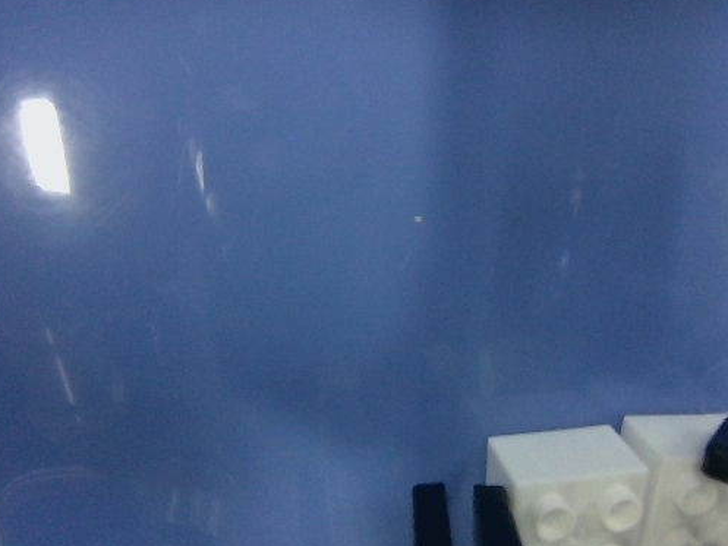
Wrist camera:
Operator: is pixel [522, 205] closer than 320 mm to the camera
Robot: Yes
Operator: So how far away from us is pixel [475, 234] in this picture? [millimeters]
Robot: 144 mm
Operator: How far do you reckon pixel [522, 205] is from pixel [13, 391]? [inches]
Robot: 4.4 in
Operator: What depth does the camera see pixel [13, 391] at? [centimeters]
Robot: 14.1 cm
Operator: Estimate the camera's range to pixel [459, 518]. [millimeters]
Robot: 166 mm
